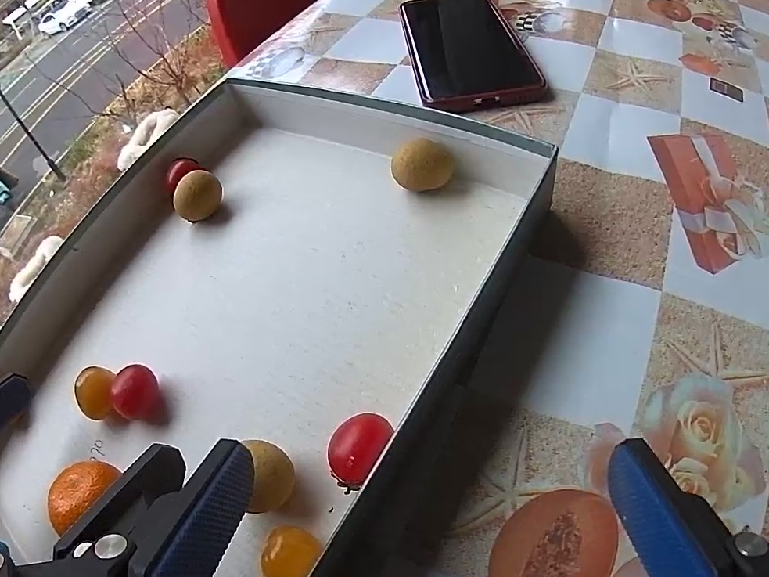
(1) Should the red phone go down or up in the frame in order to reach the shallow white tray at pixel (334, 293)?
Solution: down
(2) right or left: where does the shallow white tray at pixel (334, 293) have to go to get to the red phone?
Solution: right
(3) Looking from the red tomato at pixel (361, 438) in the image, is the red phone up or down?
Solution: up
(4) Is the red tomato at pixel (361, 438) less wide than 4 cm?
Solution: Yep.
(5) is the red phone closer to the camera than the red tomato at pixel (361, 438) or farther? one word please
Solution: farther
